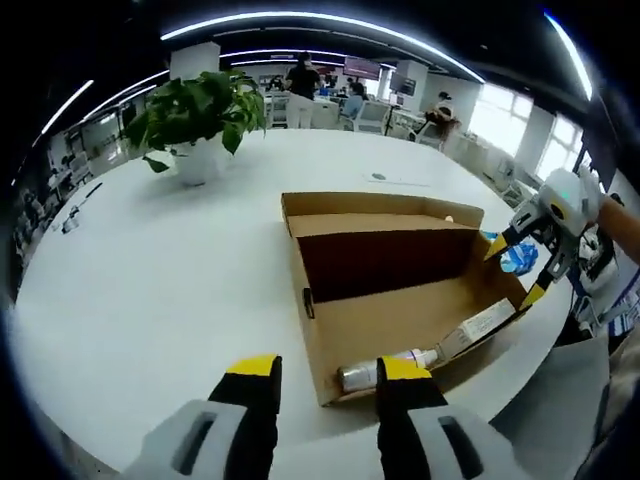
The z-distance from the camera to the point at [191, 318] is 21.7 cm.
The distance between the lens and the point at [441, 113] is 197.0 cm.
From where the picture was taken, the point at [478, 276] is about 28.7 cm away.
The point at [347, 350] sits 21.6 cm from the camera.
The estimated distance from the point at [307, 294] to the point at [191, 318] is 17.0 cm.
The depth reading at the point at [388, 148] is 81.3 cm.
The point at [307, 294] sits 16.8 cm from the camera.
